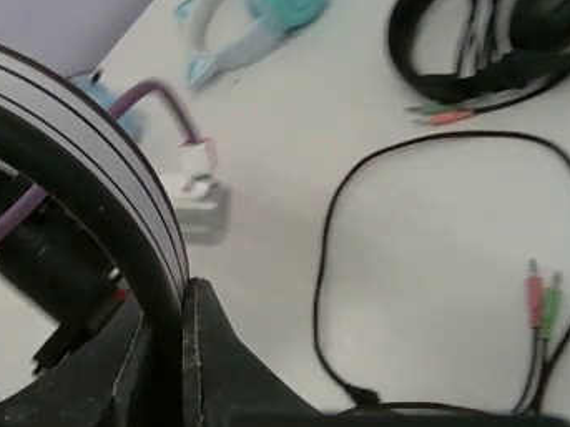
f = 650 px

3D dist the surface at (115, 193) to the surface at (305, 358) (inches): 16
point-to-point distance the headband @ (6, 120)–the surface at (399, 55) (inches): 21
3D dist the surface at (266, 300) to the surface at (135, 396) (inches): 18
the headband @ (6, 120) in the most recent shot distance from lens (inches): 4
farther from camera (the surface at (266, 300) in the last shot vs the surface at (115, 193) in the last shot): surface at (266, 300) in the last shot
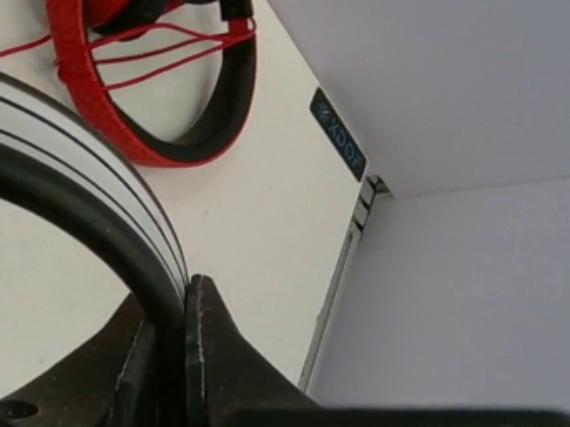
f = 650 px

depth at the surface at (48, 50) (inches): 15
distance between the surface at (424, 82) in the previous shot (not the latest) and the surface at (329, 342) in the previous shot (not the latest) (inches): 9
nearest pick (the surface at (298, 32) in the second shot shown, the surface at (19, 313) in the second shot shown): surface at (19, 313) in the second shot shown
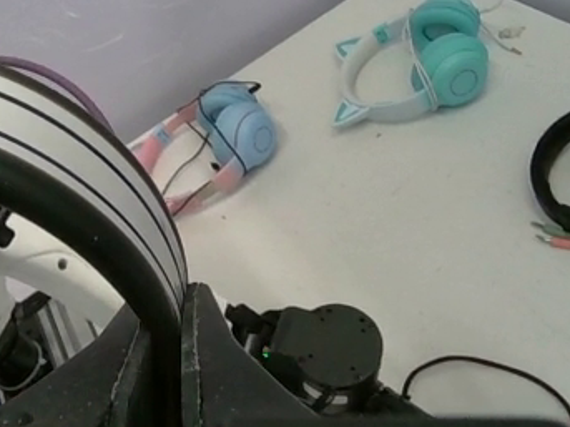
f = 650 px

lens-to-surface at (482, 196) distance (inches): 28
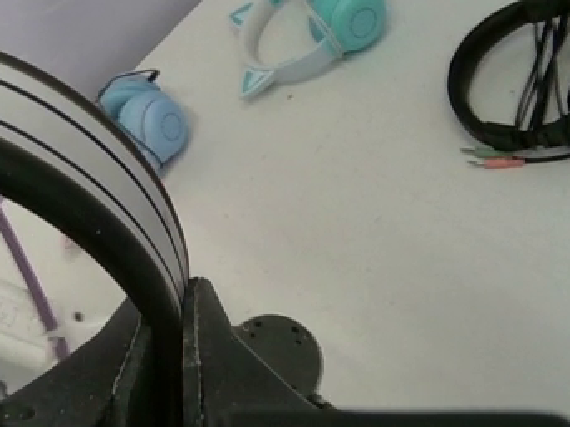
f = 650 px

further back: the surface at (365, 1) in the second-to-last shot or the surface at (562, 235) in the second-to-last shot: surface at (365, 1) in the second-to-last shot
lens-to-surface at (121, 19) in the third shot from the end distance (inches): 14
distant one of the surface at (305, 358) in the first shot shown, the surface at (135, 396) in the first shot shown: surface at (305, 358) in the first shot shown
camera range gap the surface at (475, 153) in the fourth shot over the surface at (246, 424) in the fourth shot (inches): 23
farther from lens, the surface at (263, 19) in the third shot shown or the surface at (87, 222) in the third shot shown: surface at (263, 19) in the third shot shown
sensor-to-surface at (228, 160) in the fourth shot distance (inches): 30
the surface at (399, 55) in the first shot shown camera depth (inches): 23
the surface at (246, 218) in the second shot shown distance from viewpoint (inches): 21
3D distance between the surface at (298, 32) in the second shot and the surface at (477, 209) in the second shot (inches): 10
